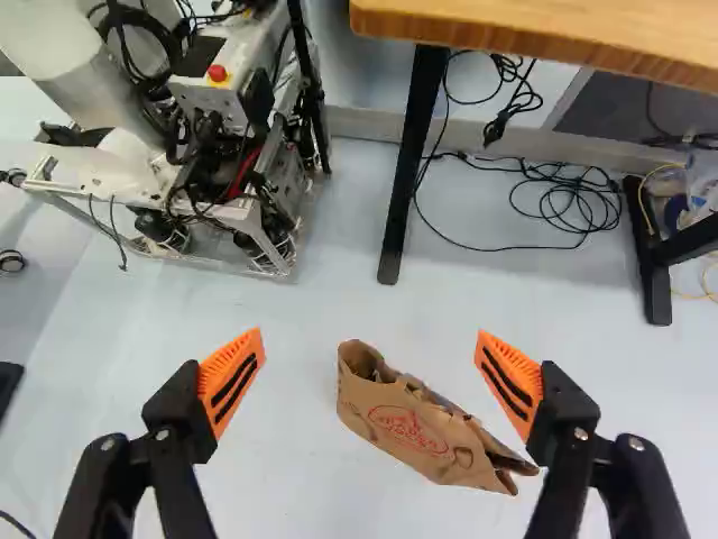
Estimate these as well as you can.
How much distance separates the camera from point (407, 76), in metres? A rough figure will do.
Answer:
0.85 m
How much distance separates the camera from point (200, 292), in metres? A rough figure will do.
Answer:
0.84 m
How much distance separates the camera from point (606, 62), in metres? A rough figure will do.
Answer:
0.24 m
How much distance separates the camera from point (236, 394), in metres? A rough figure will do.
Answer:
0.14 m
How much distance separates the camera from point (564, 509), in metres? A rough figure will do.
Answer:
0.08 m
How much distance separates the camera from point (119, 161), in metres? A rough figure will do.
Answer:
0.42 m
